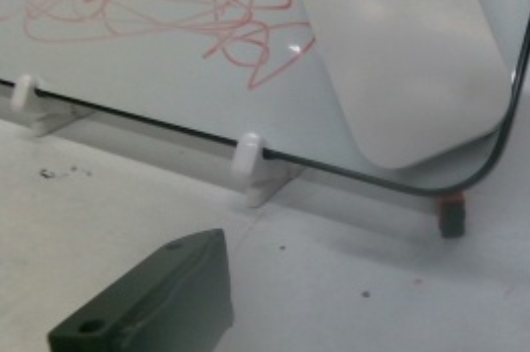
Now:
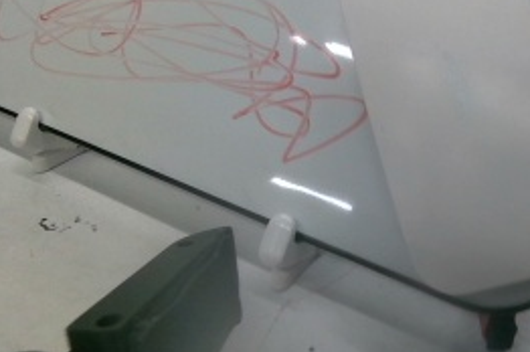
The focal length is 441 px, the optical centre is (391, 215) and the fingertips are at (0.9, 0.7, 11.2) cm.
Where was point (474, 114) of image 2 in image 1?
[399, 8]
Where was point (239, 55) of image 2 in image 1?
[204, 1]
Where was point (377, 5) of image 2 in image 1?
out of view
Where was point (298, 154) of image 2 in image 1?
[261, 80]
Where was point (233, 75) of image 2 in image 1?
[200, 20]
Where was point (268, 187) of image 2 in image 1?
[236, 113]
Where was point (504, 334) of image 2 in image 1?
[454, 219]
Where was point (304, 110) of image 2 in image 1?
[263, 40]
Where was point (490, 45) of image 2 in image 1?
out of view
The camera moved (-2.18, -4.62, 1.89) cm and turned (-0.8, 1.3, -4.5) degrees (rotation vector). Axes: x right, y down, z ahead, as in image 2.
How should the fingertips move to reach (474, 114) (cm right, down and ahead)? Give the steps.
Same point in image 1: (399, 8)
Lens distortion: small
Without the rotation = (399, 8) rotated by (0.8, -1.3, 4.5) degrees = (406, 1)
Parallax in y = 1 - 114 = -113 px
Pixels from centre = 1 - 215 = -214 px
Depth = (focal length * move down - pixels from centre * move ahead) / parallax = (441 * (-4.62) - (-214) * 1.89) / (-113) = (-2037.42 - (-404.46)) / (-113) = -1632.96 / (-113) = 14.5 cm
Right of the camera = (x - centre x) * depth / focal length = (474 - 391) * 14.5 / 441 = 2.7 cm
Down from the camera = (y - centre y) * depth / focal length = (114 - 215) * 14.5 / 441 = -3.3 cm
From the fingertips = (right, down, depth) - fingertips = (2.7, -3.3, 14.5) - (0.9, 0.7, 11.2) = (1.8, -4.0, 3.3) cm
Is that point where the fingertips would close? no
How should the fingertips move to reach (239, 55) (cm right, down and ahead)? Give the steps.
Same point in image 1: (204, 1)
Lens distortion: small
Without the rotation = (204, 1) rotated by (0.8, -1.3, 4.5) degrees = (209, -23)
Parallax in y = -23 - 55 = -78 px
Pixels from centre = -23 - 215 = -238 px
Depth = (focal length * move down - pixels from centre * move ahead) / parallax = (441 * (-4.62) - (-238) * 1.89) / (-78) = (-2037.42 - (-449.82)) / (-78) = -1587.6 / (-78) = 20.4 cm
Right of the camera = (x - centre x) * depth / focal length = (239 - 391) * 20.4 / 441 = -7.0 cm
Down from the camera = (y - centre y) * depth / focal length = (55 - 215) * 20.4 / 441 = -7.4 cm
From the fingertips = (right, down, depth) - fingertips = (-7.0, -7.4, 20.4) - (0.9, 0.7, 11.2) = (-7.9, -8.1, 9.2) cm
Is that point where the fingertips would close? no
